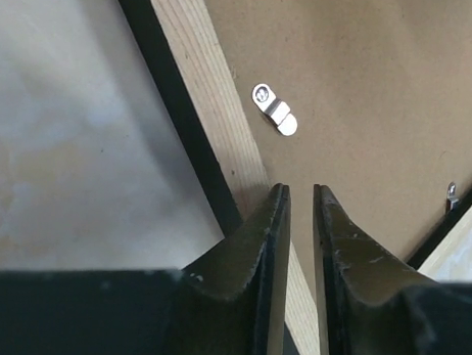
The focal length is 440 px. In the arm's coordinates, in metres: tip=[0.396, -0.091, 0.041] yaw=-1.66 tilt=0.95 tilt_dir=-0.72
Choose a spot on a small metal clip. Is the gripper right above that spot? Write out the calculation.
Small metal clip: pixel (272, 106)
Spot straight below the gripper: (264, 185)
Gap right in the picture ≈ 0.002 m
Gap up in the picture ≈ 0.029 m
Picture right, in the arm's axes = (cos(yaw), sin(yaw)) = (cos(-1.66), sin(-1.66)) = (-0.089, -0.996)
Picture up, in the arm's axes = (-sin(yaw), cos(yaw)) = (0.996, -0.089)
Move = gap right × picture right + gap up × picture up = 0.002 × (-0.089, -0.996) + 0.029 × (0.996, -0.089) = (0.029, -0.005) m
New position = tip + move = (0.396, -0.091) + (0.029, -0.005) = (0.425, -0.096) m
Distance to move = √(0.029² + (-0.005)²) = 0.029 m
Lined up (within 0.02 m)? 0.029 ≥ 0.02, so no
